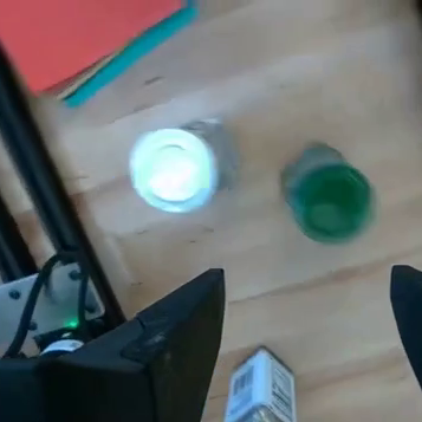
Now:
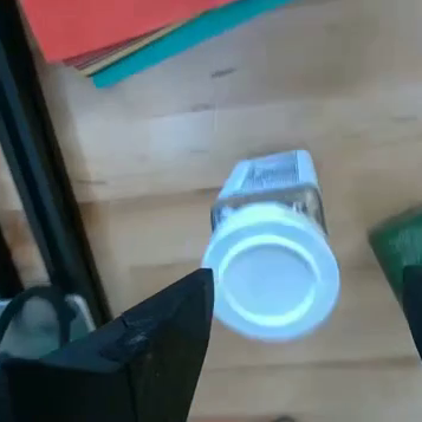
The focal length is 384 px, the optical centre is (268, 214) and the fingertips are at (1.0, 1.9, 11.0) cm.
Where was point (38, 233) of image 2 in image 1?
[46, 224]
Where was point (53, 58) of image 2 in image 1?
[36, 89]
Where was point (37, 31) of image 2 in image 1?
[22, 72]
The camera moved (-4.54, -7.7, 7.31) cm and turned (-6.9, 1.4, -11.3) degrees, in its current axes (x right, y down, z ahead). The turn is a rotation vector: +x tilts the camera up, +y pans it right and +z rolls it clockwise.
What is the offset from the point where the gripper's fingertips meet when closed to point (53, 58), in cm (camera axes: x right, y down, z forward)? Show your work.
Match in image 1: (36, 89)
Lens distortion: small
With the camera's turn undone = (36, 89) rotated by (6.9, -1.4, 11.3) degrees = (45, -15)
Shift in y = -15 - 58 = -73 px
Pixels from centre = -15 - 214 = -229 px
Depth = (focal length * move down - pixels from centre * move ahead) / shift = (384 * (-7.7) - (-229) * 7.31) / (-73) = (-2956.8 - (-1673.99)) / (-73) = -1282.81 / (-73) = 17.6 cm
Right of the camera = (x - centre x) * depth / focal length = (53 - 268) * 17.6 / 384 = -9.9 cm
Down from the camera = (y - centre y) * depth / focal length = (58 - 214) * 17.6 / 384 = -7.2 cm
From the fingertips = (right, down, depth) - fingertips = (-9.9, -7.2, 17.6) - (1.0, 1.9, 11.0) = (-10.9, -9.1, 6.6) cm
Would the fingertips close on that exact spot? no
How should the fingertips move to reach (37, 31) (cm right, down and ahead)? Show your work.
Match in image 1: (22, 72)
Lens distortion: small
With the camera's turn undone = (22, 72) rotated by (6.9, -1.4, 11.3) degrees = (33, -37)
Shift in y = -37 - 31 = -68 px
Pixels from centre = -37 - 214 = -251 px
Depth = (focal length * move down - pixels from centre * move ahead) / shift = (384 * (-7.7) - (-251) * 7.31) / (-68) = (-2956.8 - (-1834.81)) / (-68) = -1121.99 / (-68) = 16.5 cm
Right of the camera = (x - centre x) * depth / focal length = (37 - 268) * 16.5 / 384 = -9.9 cm
Down from the camera = (y - centre y) * depth / focal length = (31 - 214) * 16.5 / 384 = -7.9 cm
From the fingertips = (right, down, depth) - fingertips = (-9.9, -7.9, 16.5) - (1.0, 1.9, 11.0) = (-10.9, -9.8, 5.5) cm
Would the fingertips close on that exact spot? no
